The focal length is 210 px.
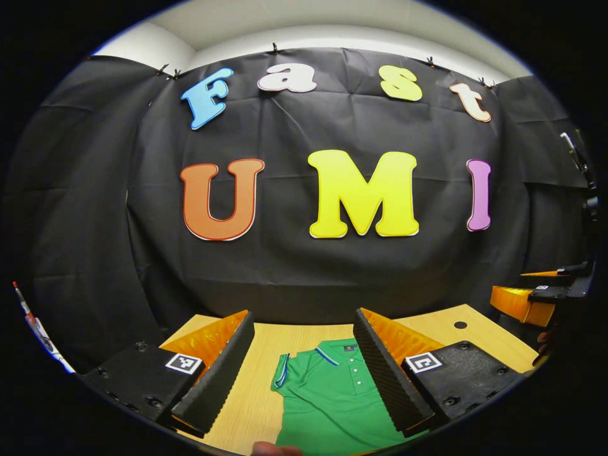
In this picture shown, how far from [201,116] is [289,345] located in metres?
0.941

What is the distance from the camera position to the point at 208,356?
2.95 inches

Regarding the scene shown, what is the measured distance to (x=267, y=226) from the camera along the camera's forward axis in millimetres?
590

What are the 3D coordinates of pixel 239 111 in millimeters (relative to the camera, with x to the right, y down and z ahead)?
(-234, -476, 589)

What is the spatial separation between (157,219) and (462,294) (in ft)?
3.836

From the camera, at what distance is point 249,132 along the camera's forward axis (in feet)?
1.941

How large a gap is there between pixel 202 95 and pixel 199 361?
3.094 ft

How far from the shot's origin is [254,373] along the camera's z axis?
13.97 inches

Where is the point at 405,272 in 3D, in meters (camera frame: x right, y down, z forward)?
(0.319, 0.159, 0.569)

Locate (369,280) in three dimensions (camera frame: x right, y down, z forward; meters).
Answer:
(0.200, 0.183, 0.575)

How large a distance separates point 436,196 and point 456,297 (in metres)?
0.442

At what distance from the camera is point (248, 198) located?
591mm

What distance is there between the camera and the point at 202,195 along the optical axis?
1.954 feet

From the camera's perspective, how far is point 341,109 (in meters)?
0.568

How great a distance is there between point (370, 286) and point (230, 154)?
2.141 feet

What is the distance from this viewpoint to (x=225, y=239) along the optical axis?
595mm

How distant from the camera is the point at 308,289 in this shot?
58.5 cm

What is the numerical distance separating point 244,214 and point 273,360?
0.483m
